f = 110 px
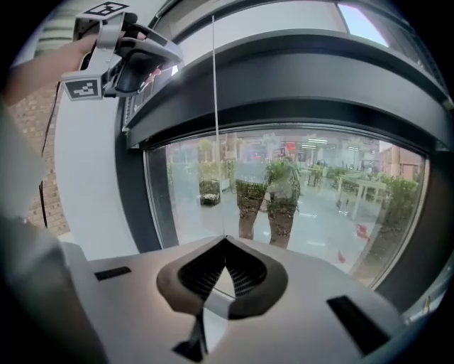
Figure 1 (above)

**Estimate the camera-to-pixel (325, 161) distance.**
5.9 in.

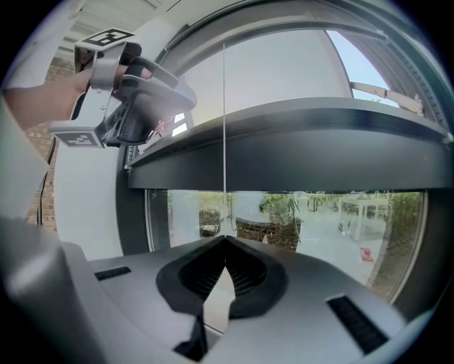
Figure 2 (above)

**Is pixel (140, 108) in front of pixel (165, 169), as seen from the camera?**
Yes.

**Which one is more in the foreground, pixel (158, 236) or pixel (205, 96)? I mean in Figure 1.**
Pixel (205, 96).

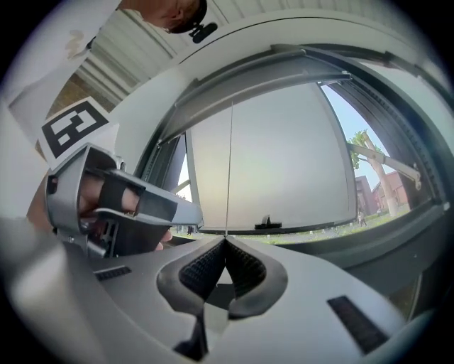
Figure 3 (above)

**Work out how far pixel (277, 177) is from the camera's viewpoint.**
17.0 in.

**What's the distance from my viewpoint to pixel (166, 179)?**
18.8 in.

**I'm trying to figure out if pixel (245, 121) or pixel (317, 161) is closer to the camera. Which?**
Pixel (317, 161).

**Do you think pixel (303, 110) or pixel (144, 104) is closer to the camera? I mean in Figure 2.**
Pixel (303, 110).

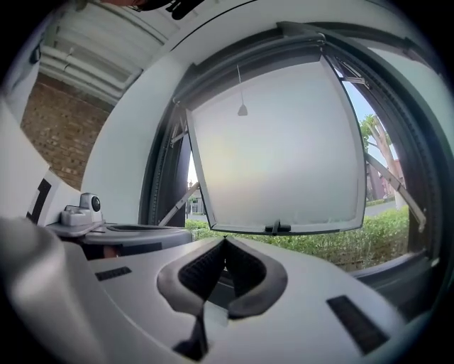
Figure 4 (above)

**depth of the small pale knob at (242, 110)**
17.5 in.

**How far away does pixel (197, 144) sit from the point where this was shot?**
23.5 in.

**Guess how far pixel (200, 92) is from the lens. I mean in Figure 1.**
4.8 in.

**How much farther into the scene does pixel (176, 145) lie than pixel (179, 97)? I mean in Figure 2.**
1.9 in.

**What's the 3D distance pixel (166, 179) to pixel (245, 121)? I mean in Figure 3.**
19.3 in.

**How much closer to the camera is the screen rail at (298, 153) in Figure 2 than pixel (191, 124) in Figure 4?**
18.9 in.

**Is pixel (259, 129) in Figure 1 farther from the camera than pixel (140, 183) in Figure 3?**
Yes.

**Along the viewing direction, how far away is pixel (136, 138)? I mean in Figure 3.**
15.7 in.

